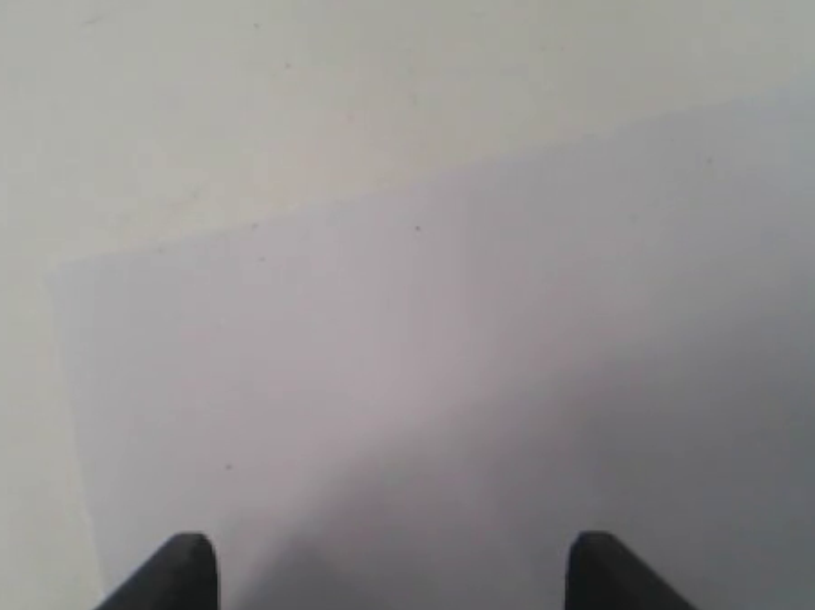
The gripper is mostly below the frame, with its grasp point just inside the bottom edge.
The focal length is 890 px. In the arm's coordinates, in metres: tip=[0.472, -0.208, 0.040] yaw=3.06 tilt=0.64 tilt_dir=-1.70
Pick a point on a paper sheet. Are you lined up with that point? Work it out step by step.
Paper sheet: at (567, 330)
Going straight down, the gripper lands at: (389, 599)
Error right in the picture ~ 0.029 m
Error up in the picture ~ 0.041 m
Picture right, in the arm's axes = (cos(yaw), sin(yaw)) = (cos(3.06), sin(3.06)) = (-0.997, 0.082)
Picture up, in the arm's axes = (-sin(yaw), cos(yaw)) = (-0.082, -0.997)
Move = error right * picture right + error up * picture up = 0.029 * (-0.997, 0.082) + 0.041 * (-0.082, -0.997) = (-0.032, -0.038) m
Goal = tip + move = (0.472, -0.208) + (-0.032, -0.038) = (0.440, -0.246) m
Length of the move = sqrt((-0.032)**2 + (-0.038)**2) = 0.050 m
Lined up (within 0.02 m)? 0.050 >= 0.02, so no
